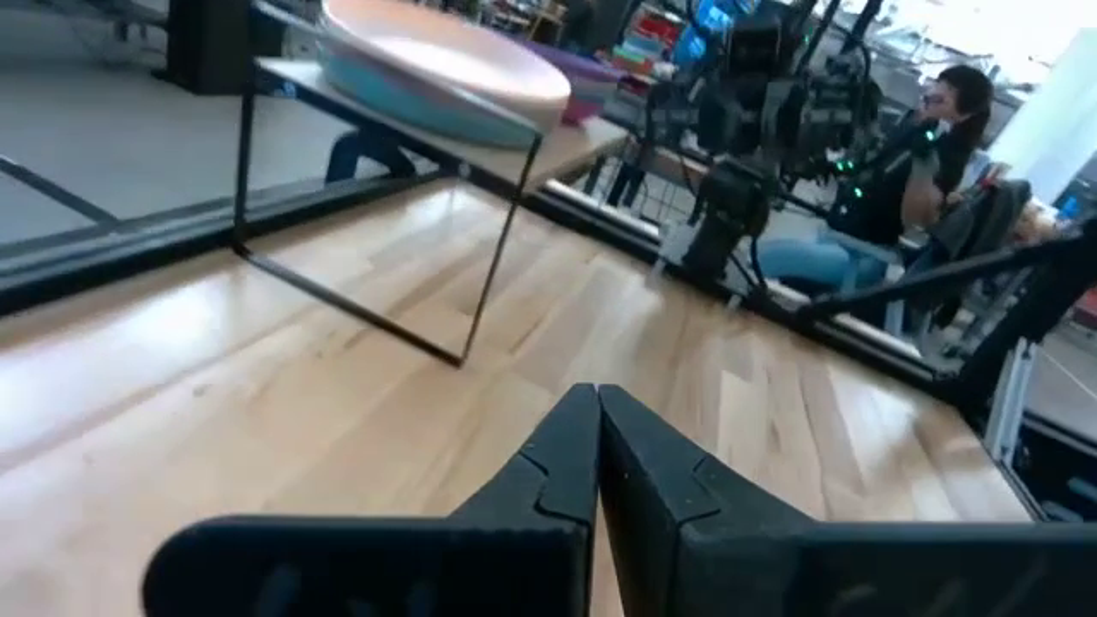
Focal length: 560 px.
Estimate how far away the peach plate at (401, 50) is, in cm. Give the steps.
True size ≈ 15.8 cm
Edges: (329, 35), (561, 113)
Size in the image = √((561 - 329)² + (113 - 35)²) = 245 px
Depth = focal length × true size / size in the image = 560 × 15.8 / 245 = 36.1 cm
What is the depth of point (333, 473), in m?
0.291
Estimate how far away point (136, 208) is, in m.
2.022
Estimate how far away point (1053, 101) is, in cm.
365.9
